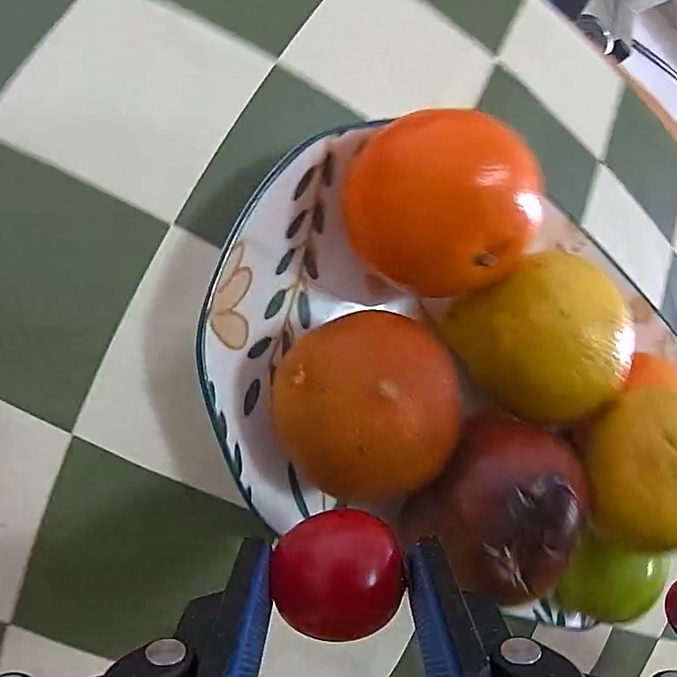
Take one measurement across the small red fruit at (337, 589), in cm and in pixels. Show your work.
Physical size ~ 3.1 cm
Edges: (329, 510), (343, 641)
Apparent size = sqrt((343 - 329)**2 + (641 - 510)**2) = 132 px
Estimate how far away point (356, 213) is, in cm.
15.0
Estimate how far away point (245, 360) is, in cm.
15.8
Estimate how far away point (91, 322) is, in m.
0.152
